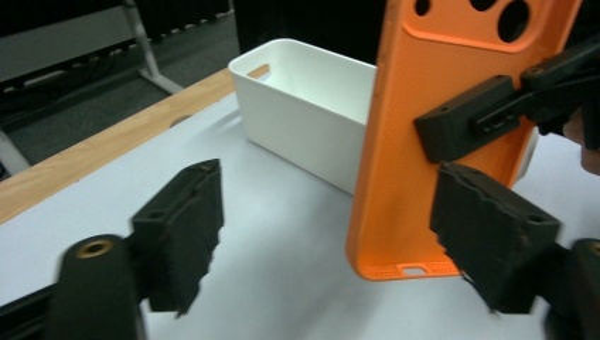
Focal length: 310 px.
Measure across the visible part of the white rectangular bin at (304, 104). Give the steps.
Actual size ≈ 12.8 cm
Opposite edges: (282, 156), (317, 48)
Apparent size = √((317 − 282)² + (156 − 48)²) = 114 px
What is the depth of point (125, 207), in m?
0.305
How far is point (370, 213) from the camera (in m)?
0.136
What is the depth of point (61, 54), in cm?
140.5
